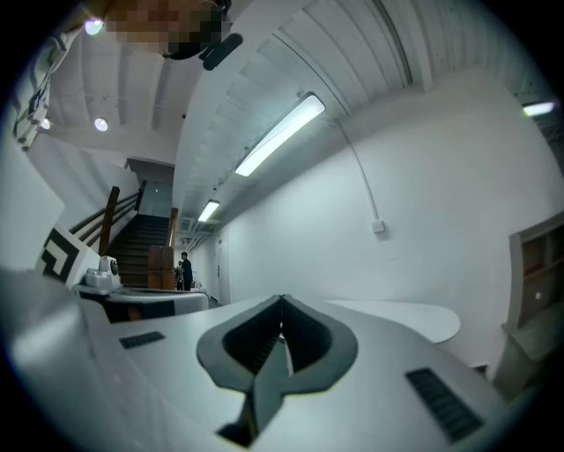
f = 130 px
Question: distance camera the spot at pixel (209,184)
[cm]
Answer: 221.6 cm.

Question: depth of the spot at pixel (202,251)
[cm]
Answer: 493.7 cm.

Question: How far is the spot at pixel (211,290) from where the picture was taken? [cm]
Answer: 382.3 cm.

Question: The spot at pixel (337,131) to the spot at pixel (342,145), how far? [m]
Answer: 0.208 m.

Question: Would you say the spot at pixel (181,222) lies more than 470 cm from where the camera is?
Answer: No.

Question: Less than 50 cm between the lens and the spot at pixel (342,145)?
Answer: No.

